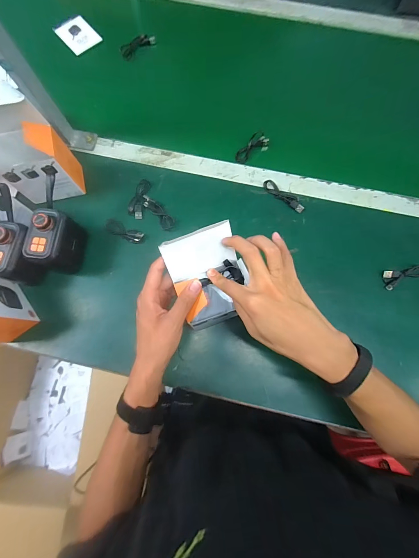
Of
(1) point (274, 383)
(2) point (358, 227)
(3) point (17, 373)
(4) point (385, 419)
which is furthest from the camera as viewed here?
(3) point (17, 373)

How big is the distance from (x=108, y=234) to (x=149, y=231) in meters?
0.076

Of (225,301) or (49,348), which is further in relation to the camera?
(49,348)

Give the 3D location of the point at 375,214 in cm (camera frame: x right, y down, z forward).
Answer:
(31.4, -12.3, 51.5)

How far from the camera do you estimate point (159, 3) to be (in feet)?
2.145

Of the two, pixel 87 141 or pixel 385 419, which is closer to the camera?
pixel 385 419

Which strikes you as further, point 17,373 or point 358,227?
point 17,373

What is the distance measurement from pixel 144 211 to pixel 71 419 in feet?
3.035

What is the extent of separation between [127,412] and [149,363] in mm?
75

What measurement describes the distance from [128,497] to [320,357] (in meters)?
0.301

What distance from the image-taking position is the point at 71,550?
0.322 metres

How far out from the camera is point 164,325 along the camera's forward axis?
34.1cm

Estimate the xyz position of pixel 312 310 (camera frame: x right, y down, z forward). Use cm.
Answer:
(12.2, 3.7, 32.4)

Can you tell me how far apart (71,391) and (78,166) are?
0.898 meters

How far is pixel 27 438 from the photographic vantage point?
102.9 cm

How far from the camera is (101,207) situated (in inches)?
20.43

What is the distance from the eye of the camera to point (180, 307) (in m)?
0.345

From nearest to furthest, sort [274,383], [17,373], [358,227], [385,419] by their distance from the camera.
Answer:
[385,419], [274,383], [358,227], [17,373]

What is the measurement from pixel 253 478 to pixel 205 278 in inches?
10.13

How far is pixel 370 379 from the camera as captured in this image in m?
0.326

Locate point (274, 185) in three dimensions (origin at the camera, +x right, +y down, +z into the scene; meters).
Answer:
(0.123, -0.178, 0.521)

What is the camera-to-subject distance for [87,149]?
0.543 meters

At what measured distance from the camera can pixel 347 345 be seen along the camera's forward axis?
31.7 centimetres
